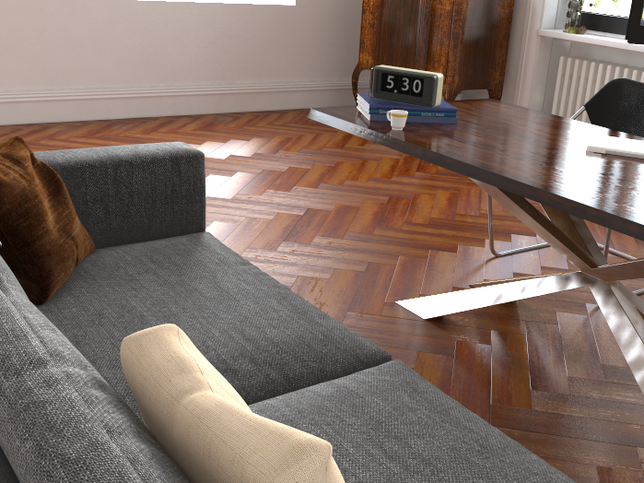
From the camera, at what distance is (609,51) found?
602cm

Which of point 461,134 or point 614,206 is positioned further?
point 461,134

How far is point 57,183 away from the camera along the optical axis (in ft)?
8.36

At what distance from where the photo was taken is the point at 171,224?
292 cm

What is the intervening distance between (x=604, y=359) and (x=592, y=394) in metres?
0.29

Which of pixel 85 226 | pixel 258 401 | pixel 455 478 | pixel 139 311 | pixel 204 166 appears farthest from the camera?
pixel 204 166

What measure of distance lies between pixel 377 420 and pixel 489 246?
2281mm

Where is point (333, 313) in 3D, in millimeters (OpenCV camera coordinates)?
(44, 286, 3225)

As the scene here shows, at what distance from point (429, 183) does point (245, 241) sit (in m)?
1.64

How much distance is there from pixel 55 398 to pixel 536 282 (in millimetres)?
2165

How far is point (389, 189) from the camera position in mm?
4981

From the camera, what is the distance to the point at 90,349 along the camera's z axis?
2.05 meters

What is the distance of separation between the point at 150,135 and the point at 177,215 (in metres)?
3.18

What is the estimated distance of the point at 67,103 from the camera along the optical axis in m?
6.15

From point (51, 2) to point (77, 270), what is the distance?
399cm

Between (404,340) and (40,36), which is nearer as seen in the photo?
(404,340)

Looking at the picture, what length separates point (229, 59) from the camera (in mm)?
6775

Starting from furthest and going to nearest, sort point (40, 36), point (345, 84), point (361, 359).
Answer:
point (345, 84), point (40, 36), point (361, 359)

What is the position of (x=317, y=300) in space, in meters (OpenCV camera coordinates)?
(-0.02, 0.24, 3.34)

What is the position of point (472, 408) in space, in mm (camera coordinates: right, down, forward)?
(483, 538, 2594)

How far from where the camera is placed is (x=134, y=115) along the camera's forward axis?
6.46 metres

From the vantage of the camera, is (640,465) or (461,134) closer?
(640,465)

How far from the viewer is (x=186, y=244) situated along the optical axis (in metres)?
2.76
